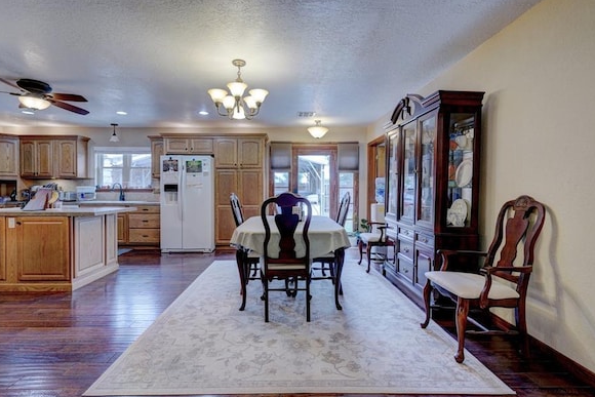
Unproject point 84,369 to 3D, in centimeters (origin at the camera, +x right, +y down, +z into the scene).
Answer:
(-136, 109, 196)

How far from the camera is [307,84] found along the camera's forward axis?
390cm

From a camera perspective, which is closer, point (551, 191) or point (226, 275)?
point (551, 191)

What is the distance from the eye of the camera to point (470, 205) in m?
2.89

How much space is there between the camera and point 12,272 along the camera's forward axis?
3502 mm

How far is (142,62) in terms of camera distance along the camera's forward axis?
3193mm

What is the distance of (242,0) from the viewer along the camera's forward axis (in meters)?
2.16

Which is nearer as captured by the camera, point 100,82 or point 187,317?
point 187,317

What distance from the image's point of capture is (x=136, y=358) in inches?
82.6

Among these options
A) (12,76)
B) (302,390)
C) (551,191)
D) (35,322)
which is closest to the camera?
(302,390)

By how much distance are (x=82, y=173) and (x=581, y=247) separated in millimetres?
7622

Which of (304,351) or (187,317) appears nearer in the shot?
(304,351)

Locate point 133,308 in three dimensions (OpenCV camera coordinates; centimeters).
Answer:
(-159, 106, 301)

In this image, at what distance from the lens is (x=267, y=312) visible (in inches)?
107

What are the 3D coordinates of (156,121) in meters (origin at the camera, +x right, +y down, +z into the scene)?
(-2.72, -1.48, 5.99)

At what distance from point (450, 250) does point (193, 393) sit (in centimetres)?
219

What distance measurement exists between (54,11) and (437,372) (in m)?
3.63

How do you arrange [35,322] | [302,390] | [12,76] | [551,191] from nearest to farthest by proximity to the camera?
1. [302,390]
2. [551,191]
3. [35,322]
4. [12,76]

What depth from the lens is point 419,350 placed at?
2283mm

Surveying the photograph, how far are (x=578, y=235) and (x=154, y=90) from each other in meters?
4.50

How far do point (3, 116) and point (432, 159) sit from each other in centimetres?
712

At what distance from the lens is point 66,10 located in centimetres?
225

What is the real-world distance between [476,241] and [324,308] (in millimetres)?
1509
